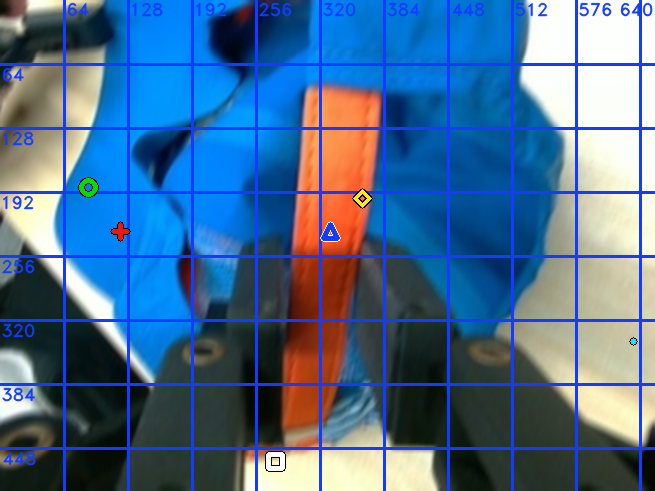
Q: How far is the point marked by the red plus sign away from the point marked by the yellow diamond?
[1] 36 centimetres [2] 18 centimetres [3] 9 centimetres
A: [2]
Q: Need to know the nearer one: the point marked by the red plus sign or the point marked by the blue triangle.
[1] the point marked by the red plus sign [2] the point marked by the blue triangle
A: [2]
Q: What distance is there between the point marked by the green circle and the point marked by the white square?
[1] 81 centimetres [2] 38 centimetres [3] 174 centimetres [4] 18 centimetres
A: [4]
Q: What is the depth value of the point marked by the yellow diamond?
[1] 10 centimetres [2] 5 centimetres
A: [1]
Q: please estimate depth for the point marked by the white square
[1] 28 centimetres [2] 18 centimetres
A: [2]
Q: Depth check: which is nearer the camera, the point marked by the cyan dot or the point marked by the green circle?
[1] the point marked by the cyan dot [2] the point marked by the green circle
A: [1]
